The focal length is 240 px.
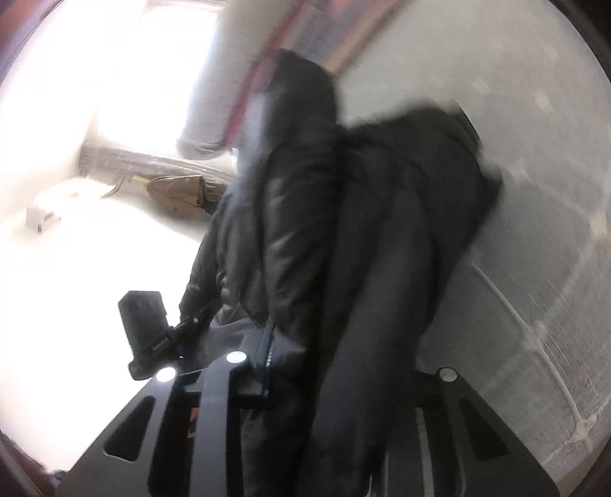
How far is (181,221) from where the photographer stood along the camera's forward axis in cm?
202.3

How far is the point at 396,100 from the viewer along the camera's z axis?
26.2 centimetres

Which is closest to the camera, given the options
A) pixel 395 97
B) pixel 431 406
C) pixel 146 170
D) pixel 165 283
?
pixel 431 406

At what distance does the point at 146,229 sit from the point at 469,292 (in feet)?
7.122

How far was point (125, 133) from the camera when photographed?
1.695 m

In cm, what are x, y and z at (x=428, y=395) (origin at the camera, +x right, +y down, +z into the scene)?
(4.3, 5.0, 6.5)

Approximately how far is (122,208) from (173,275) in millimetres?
936

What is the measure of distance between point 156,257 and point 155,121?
1.500 meters

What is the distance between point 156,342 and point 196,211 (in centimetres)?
202.0

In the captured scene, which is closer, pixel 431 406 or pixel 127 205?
pixel 431 406

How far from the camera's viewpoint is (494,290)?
95mm

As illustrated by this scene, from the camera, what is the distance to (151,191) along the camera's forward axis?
183.4cm

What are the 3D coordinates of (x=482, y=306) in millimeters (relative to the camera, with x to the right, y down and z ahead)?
(96, 28, 100)

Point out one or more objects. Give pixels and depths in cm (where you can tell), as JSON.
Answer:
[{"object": "zipper", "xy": [269, 356]}, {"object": "brown bag", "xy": [176, 191], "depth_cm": 186.5}]

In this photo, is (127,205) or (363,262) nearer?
(363,262)

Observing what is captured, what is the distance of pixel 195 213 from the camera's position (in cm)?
199.5

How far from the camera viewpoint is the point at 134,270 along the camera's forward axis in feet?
4.392

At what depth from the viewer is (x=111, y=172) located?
1.761 metres
